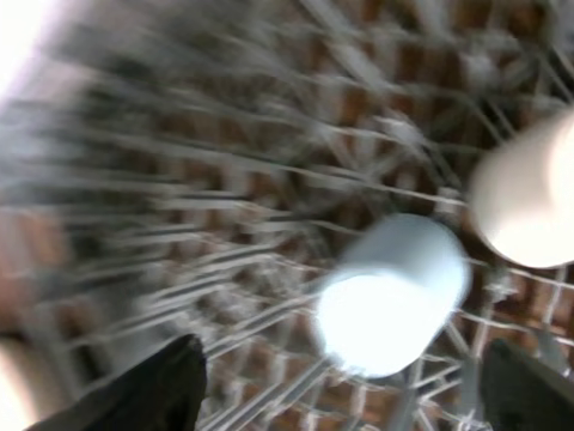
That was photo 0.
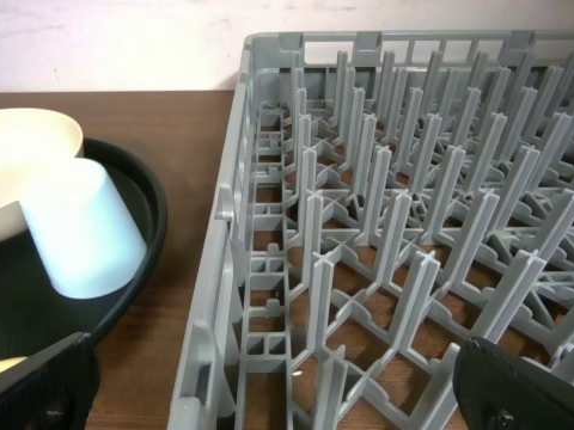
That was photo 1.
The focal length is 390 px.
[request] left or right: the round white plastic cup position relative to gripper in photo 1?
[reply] left
